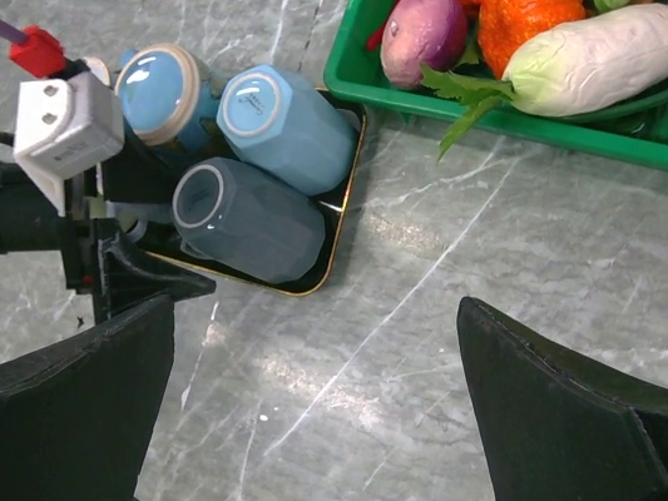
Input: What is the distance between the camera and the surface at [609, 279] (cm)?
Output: 35.5 cm.
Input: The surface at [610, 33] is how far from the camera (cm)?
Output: 28.3 cm.
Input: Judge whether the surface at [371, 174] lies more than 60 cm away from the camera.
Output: Nope.
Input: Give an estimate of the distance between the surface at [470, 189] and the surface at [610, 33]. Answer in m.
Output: 0.147 m.
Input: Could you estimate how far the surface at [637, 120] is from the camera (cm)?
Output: 33.4 cm.
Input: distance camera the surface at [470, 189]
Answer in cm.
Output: 39.8 cm.
